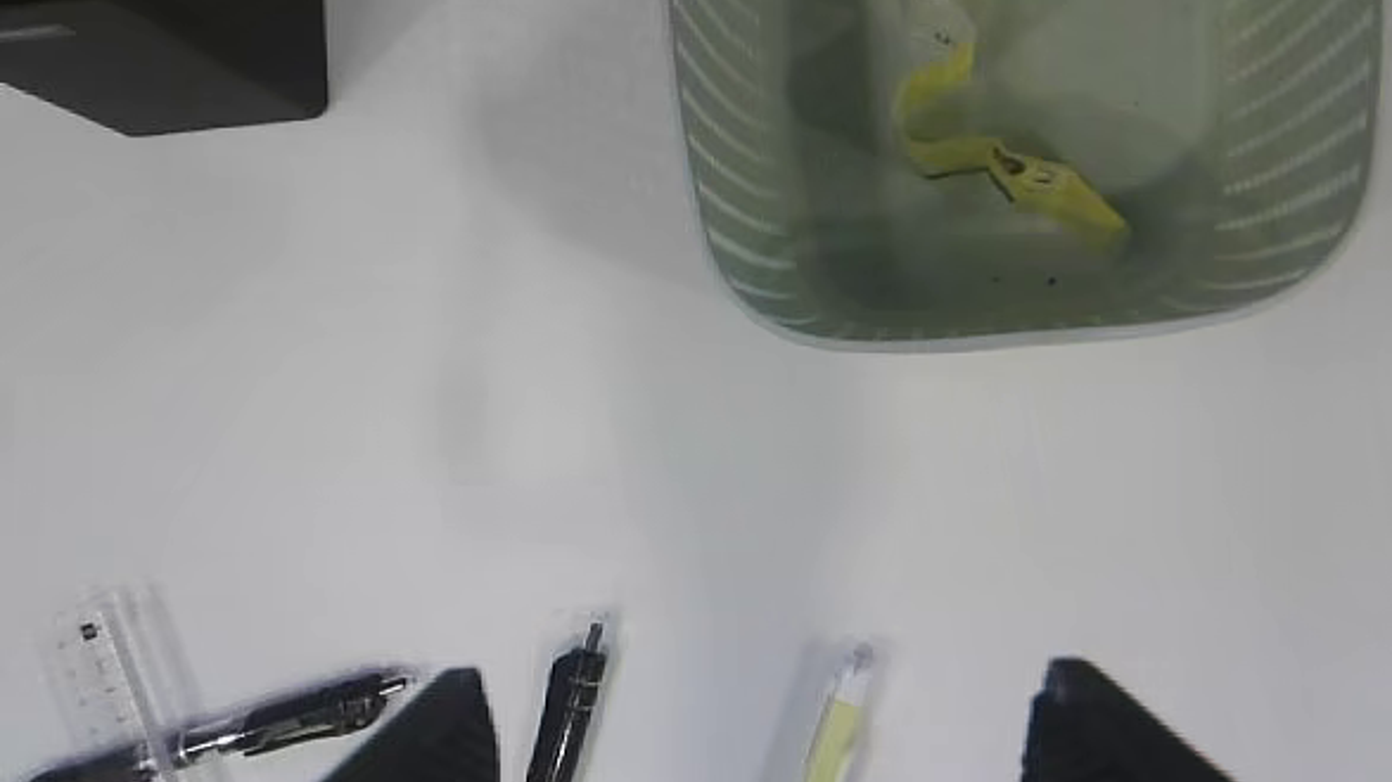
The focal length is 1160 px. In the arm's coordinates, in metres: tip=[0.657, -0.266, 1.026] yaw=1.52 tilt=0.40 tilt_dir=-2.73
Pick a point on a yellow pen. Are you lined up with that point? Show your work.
Yellow pen: pixel (831, 759)
Where the gripper would land: (880, 483)
Gap right in the image ≈ -0.013 m
Gap up in the image ≈ -0.080 m
Image right, in the arm's axes = (cos(yaw), sin(yaw)) = (cos(1.52), sin(1.52)) = (0.051, 0.999)
Image up, in the arm's axes = (-sin(yaw), cos(yaw)) = (-0.999, 0.051)
Move = gap right · image right + gap up · image up = -0.013 · (0.051, 0.999) + (-0.080) · (-0.999, 0.051) = (0.079, -0.017) m
New position = tip + move = (0.657, -0.266) + (0.079, -0.017) = (0.736, -0.283) m
Length of the move = √(0.079² + (-0.017)²) = 0.081 m
Lined up (within 0.02 m)? 0.081 ≥ 0.02, so no
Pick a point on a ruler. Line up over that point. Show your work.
Ruler: pixel (119, 676)
Where the gripper would land: (880, 483)
Gap right in the image ≈ -0.251 m
Gap up in the image ≈ -0.068 m
Image right, in the arm's axes = (cos(yaw), sin(yaw)) = (cos(1.52), sin(1.52)) = (0.051, 0.999)
Image up, in the arm's axes = (-sin(yaw), cos(yaw)) = (-0.999, 0.051)
Move = gap right · image right + gap up · image up = -0.251 · (0.051, 0.999) + (-0.068) · (-0.999, 0.051) = (0.055, -0.254) m
New position = tip + move = (0.657, -0.266) + (0.055, -0.254) = (0.712, -0.520) m
Length of the move = √(0.055² + (-0.254)²) = 0.260 m
Already lined up (within 0.02 m)? 0.260 ≥ 0.02, so no
